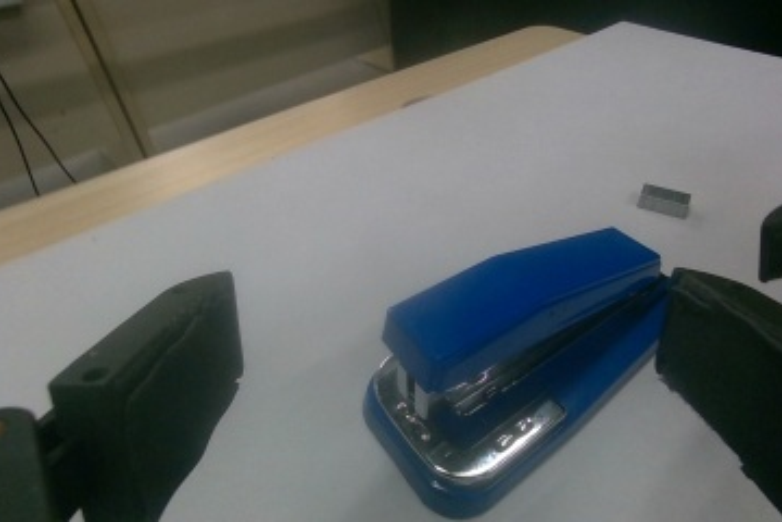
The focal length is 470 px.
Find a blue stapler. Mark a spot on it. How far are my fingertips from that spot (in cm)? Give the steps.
Where the fingertips would meet: at (442, 292), depth ≈ 11.4 cm
Blue stapler: at (522, 340), depth ≈ 13.6 cm
Forward = object depth - fingertip depth = 13.6 - 11.4 = 2.2 cm
Right of the fingertips ≈ 2.5 cm
Down from the fingertips ≈ 1.5 cm
Total distance = sqrt(forward^2 + right^2 + down^2) = sqrt(2.2^2 + 2.5^2 + 1.5^2) = 3.7 cm
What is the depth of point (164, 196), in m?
0.32
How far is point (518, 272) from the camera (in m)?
0.14
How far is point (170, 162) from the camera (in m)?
0.35
